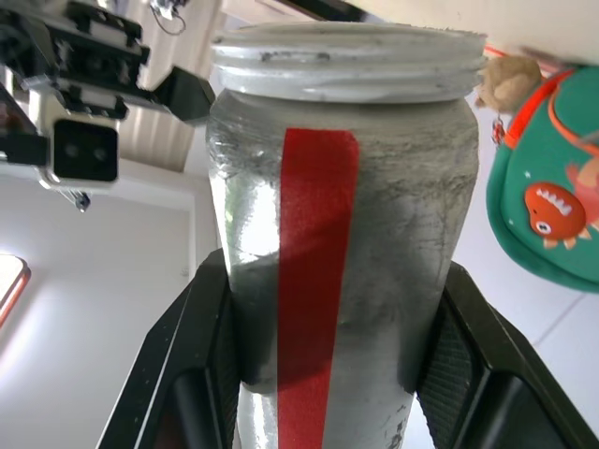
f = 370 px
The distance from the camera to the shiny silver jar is 6 cm.
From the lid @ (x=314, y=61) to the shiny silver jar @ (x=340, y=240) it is 3 cm.
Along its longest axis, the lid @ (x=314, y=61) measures 4 cm.
